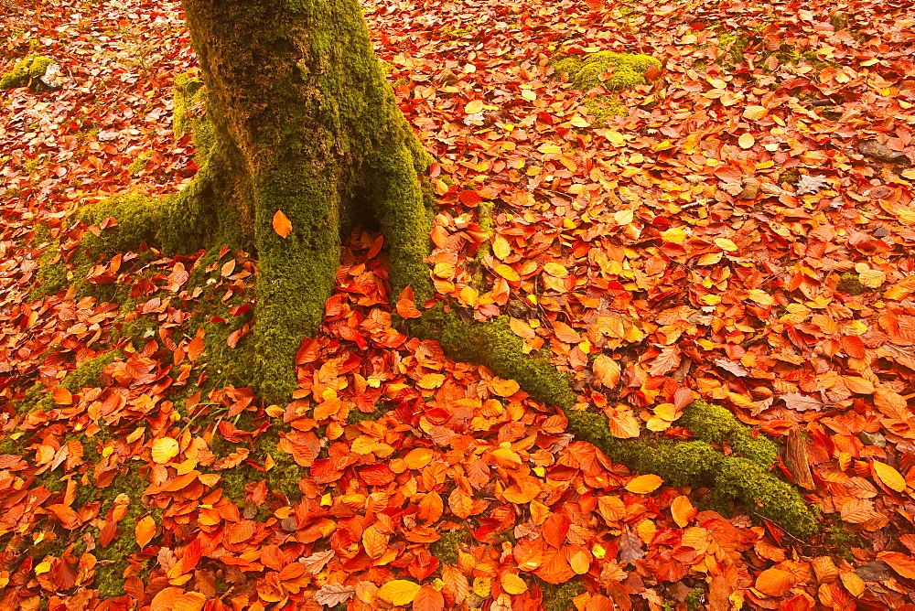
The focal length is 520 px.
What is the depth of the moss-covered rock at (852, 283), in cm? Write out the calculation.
Edge pixels: (836, 288), (867, 288)
True span ≈ 17.1 cm
Span in the image = 867 − 836 = 31 px
Depth = focal length × true span / span in the image = 520 × 17.1 / 31 = 286.8 cm
